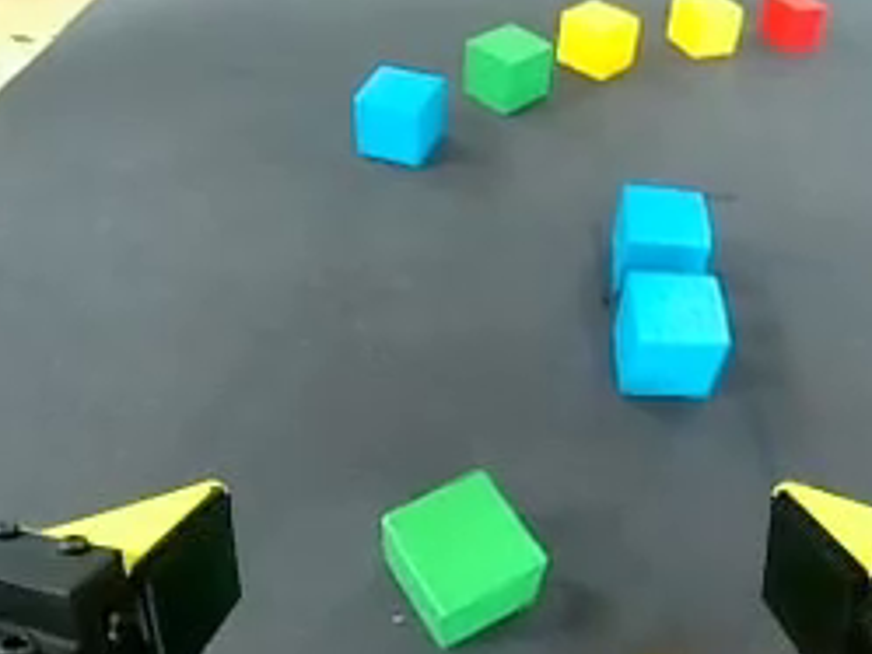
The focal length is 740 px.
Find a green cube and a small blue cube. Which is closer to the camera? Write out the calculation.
Green cube: at (471, 561), depth ≈ 16.0 cm
Small blue cube: at (400, 103), depth ≈ 30.2 cm
Comparison: 16.0 < 30.2
Closer: green cube
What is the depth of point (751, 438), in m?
0.227
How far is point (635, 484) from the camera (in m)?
0.212
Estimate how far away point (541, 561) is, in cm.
16.1
